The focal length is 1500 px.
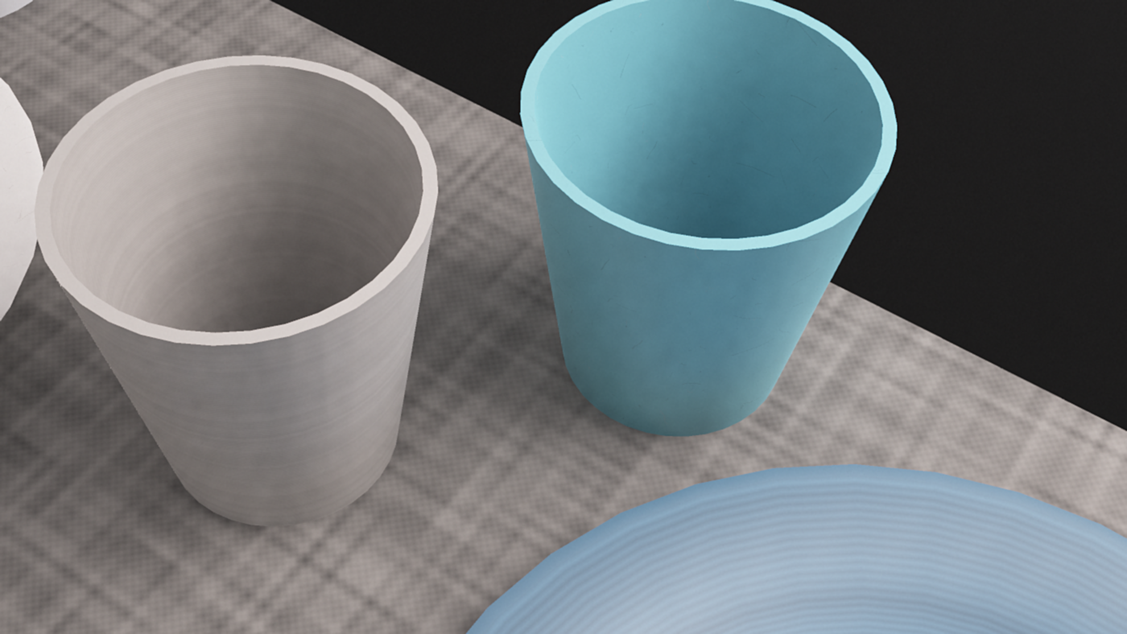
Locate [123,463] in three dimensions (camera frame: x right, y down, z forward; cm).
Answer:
(-10.7, 3.6, 36.3)

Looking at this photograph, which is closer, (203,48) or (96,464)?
(96,464)

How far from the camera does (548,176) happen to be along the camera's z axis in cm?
31.1

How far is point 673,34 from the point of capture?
35.6cm

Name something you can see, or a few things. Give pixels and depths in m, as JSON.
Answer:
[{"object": "cup", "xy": [245, 248], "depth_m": 0.361}]

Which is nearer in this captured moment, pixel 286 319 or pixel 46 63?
pixel 286 319

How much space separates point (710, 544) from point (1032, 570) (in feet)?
0.239

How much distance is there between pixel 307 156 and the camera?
13.51 inches

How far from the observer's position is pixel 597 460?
369 mm

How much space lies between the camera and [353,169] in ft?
1.114

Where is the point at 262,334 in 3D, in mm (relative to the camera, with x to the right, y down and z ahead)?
(-57, 3, 281)

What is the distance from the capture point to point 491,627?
12.59 inches

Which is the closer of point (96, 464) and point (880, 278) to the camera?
point (96, 464)

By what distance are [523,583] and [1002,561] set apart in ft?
0.358

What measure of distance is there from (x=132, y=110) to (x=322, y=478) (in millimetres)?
91

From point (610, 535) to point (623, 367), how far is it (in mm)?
40

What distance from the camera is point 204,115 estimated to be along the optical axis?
33.3cm

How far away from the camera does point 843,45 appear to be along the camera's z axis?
0.341m
